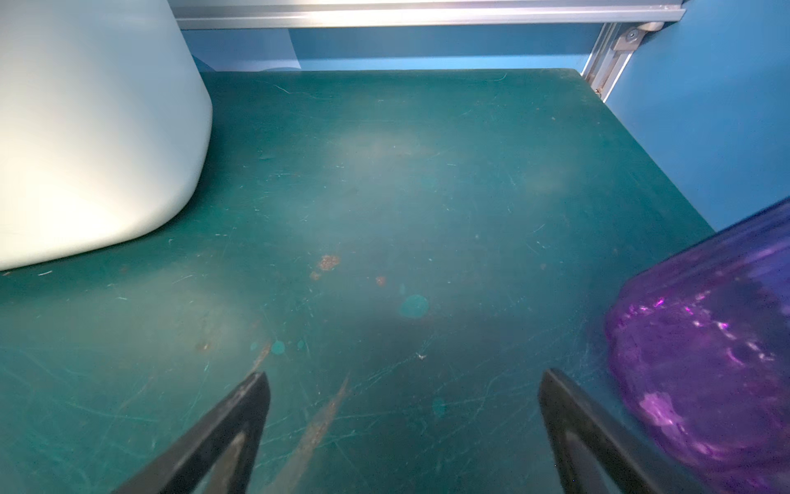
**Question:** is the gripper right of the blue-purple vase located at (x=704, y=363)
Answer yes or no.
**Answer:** no

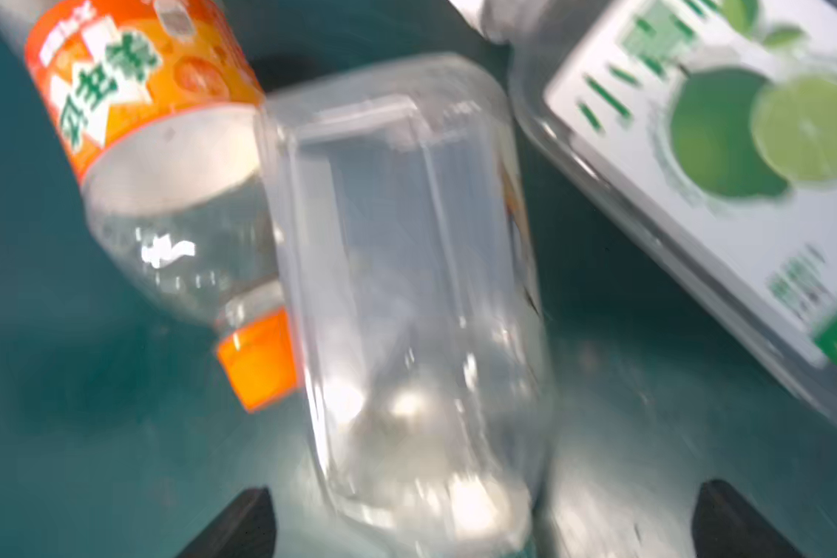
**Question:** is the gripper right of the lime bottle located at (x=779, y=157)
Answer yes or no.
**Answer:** no

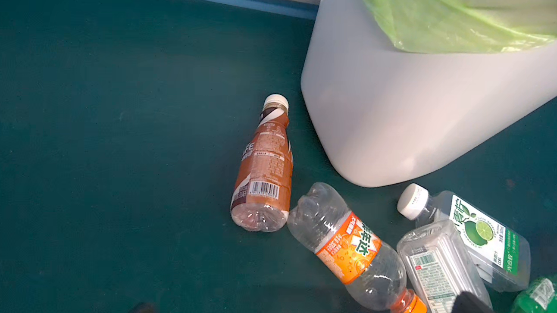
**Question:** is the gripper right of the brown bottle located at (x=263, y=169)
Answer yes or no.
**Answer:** yes

